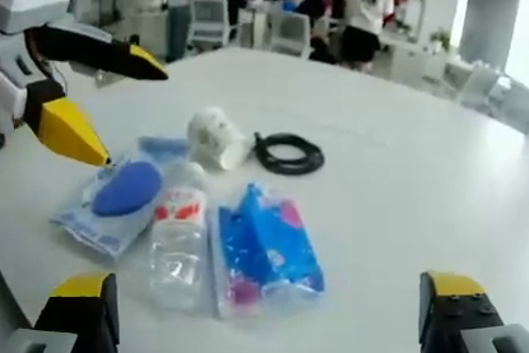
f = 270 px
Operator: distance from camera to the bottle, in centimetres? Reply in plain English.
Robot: Relative to the camera, the bottle sits at a depth of 21.3 cm.
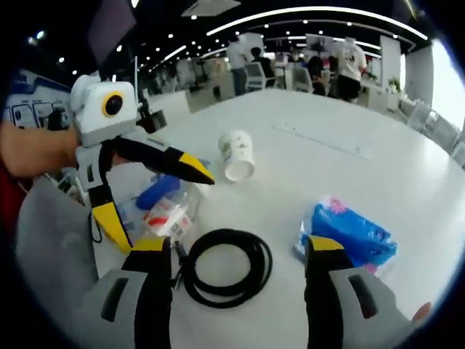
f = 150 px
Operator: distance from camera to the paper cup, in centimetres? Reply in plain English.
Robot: Relative to the camera, the paper cup sits at a depth of 27.9 cm.
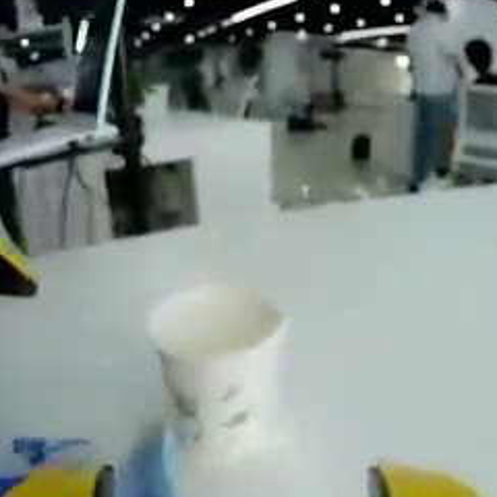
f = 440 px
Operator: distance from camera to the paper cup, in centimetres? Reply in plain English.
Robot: Relative to the camera, the paper cup sits at a depth of 22.4 cm.
